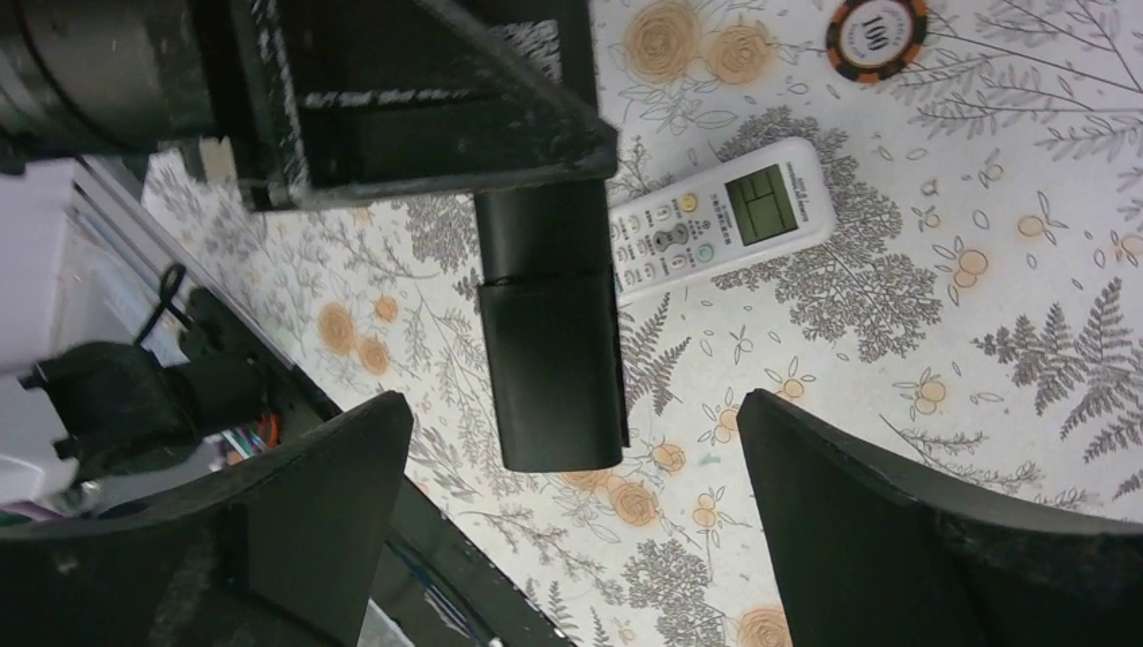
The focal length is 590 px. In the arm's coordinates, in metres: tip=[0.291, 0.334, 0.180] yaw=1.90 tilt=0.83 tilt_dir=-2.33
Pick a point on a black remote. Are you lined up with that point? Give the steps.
Black remote: at (553, 351)
Where the gripper would land if lowered vertically: (630, 370)
Error right in the picture: about -0.019 m
Error up in the picture: about 0.007 m
Picture right, in the arm's axes = (cos(yaw), sin(yaw)) = (cos(1.90), sin(1.90)) = (-0.323, 0.946)
Picture up, in the arm's axes = (-sin(yaw), cos(yaw)) = (-0.946, -0.323)
Move = error right * picture right + error up * picture up = -0.019 * (-0.323, 0.946) + 0.007 * (-0.946, -0.323) = (0.000, -0.020) m
Goal = tip + move = (0.291, 0.334) + (0.000, -0.020) = (0.291, 0.314) m
Distance to move = sqrt(0.000^2 + (-0.020)^2) = 0.02000 m
Lined up (within 0.02 m)? 0.02000 >= 0.02, so no
